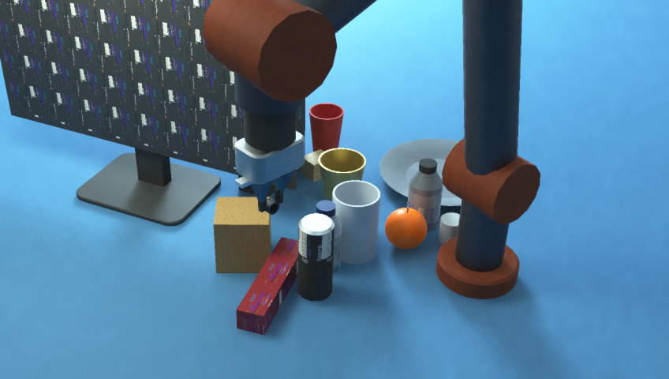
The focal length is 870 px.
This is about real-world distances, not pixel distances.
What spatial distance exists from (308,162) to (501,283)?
0.45 metres

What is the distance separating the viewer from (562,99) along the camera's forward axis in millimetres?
1929

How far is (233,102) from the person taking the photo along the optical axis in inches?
54.97

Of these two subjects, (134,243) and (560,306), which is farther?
(134,243)

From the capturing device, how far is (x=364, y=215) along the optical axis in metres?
1.36

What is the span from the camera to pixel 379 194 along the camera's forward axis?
138.3 cm

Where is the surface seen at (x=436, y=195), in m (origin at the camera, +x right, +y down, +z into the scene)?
(0.171, 0.010, 1.460)

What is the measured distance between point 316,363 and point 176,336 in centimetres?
21.0

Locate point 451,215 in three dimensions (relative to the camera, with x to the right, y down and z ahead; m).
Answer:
(0.197, 0.044, 1.462)

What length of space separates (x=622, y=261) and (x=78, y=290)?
87.8cm

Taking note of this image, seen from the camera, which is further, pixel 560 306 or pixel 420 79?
pixel 420 79

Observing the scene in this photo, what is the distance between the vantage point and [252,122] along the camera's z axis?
94.9 centimetres

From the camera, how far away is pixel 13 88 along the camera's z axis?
1582mm

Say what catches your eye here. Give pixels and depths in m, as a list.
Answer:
- box (241, 235): 1.346 m
- cup (340, 164): 1.571 m
- mug (357, 219): 1.367 m
- monitor (128, 95): 1.480 m

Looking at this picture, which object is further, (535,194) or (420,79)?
(420,79)

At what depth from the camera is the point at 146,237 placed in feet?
4.79

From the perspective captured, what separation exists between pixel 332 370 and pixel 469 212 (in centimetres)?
31.4

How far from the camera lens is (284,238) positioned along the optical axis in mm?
1406
